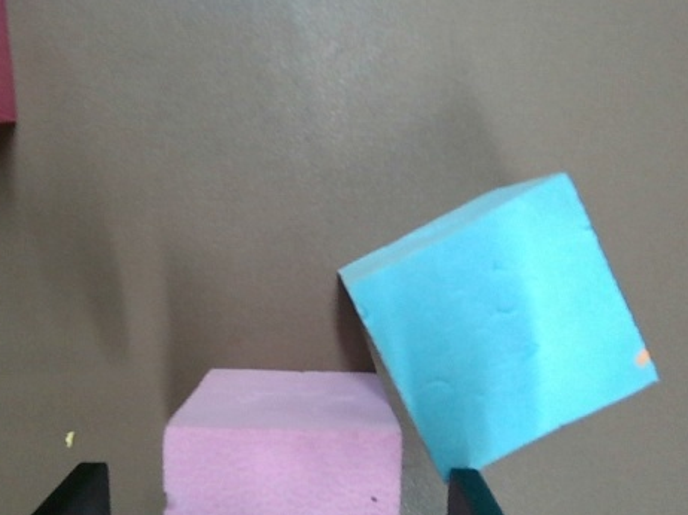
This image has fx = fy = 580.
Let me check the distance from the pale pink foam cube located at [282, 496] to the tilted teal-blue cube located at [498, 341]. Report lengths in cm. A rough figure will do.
Around 7cm
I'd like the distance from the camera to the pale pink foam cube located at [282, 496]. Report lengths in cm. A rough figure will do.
Around 14cm
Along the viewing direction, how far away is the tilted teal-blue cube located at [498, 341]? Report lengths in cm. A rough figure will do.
Around 15cm
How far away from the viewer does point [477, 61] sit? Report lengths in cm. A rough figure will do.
Around 20cm
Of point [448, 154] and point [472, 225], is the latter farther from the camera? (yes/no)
No
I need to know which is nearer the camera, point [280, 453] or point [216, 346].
Point [280, 453]
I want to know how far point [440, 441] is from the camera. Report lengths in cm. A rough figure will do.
Around 15cm
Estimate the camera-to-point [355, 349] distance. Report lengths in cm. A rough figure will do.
Around 20cm
